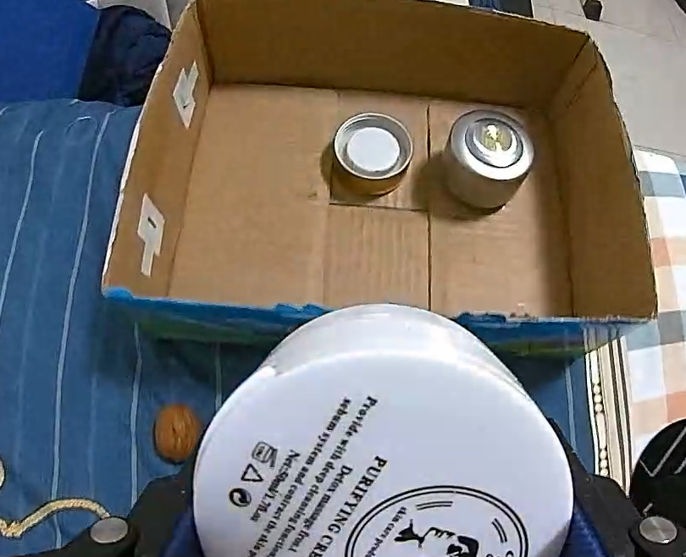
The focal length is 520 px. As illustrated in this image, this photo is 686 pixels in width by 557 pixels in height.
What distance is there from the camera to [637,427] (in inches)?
14.79

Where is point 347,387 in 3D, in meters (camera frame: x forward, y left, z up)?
(0.080, -0.001, -0.017)

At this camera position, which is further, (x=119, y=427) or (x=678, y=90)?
(x=678, y=90)

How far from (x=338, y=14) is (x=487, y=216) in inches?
8.00

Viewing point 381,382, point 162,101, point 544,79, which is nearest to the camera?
point 381,382

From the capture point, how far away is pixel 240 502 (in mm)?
84

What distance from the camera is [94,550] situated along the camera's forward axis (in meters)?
0.070

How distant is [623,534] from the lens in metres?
0.072

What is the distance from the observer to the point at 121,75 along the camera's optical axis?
71.6cm

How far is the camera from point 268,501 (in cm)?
8.3

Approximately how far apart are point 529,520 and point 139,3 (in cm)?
98.6

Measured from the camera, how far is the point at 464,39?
38.1 centimetres

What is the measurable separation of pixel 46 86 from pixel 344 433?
0.816 meters

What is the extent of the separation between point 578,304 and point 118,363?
0.367 meters

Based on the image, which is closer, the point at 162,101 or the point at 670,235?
the point at 162,101

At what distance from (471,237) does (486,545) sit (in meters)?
0.343

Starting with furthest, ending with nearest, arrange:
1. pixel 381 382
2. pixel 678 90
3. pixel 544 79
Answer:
pixel 678 90 > pixel 544 79 > pixel 381 382

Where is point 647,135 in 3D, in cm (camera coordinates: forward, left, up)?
(141.2, -96.9, 46.6)

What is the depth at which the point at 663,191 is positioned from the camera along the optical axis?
456 mm

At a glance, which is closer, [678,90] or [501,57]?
[501,57]

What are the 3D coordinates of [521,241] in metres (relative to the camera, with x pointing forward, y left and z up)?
(0.408, -0.146, 0.031)

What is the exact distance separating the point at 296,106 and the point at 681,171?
0.408 m

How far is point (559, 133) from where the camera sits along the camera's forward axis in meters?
0.428
